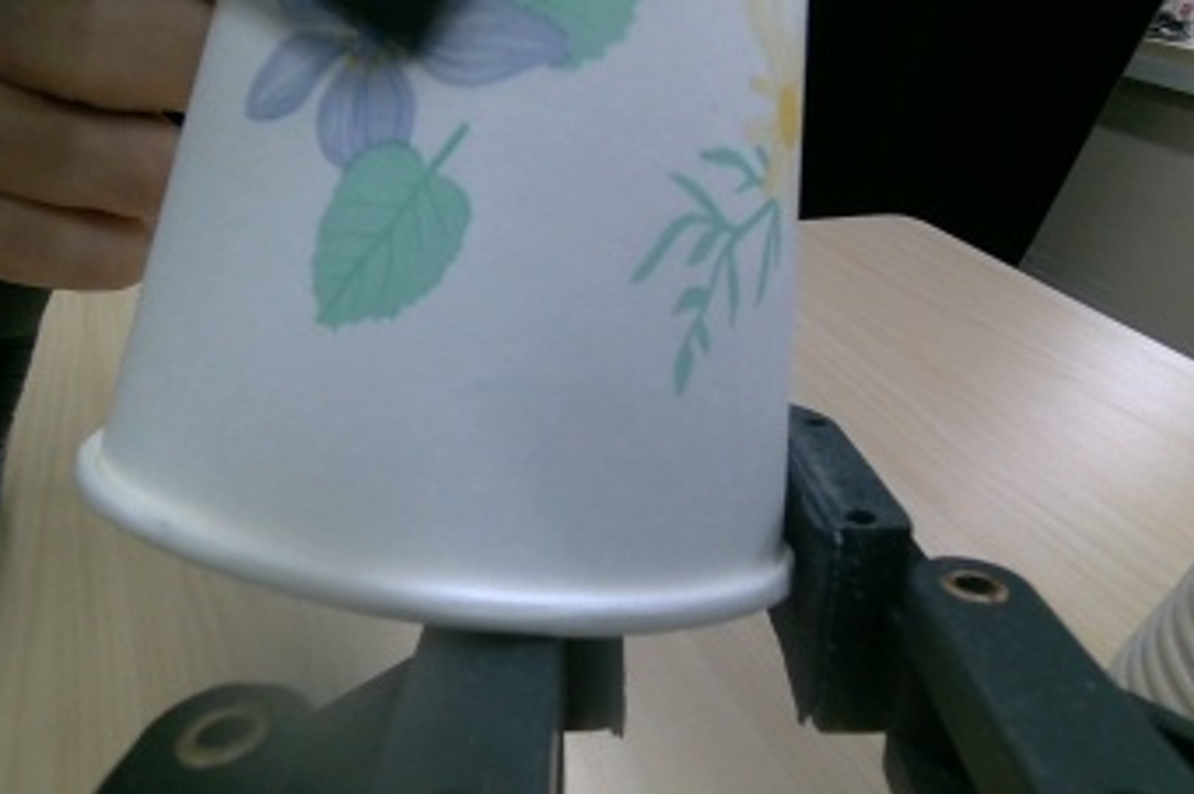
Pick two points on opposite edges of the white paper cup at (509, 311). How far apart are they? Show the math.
True size ≈ 6.6 cm
Edge pixels: (143, 301), (790, 320)
Apparent size = sqrt((790 - 143)^2 + (320 - 301)^2) = 647 px
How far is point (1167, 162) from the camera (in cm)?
110.1
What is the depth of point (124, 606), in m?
0.224
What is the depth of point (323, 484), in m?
0.066
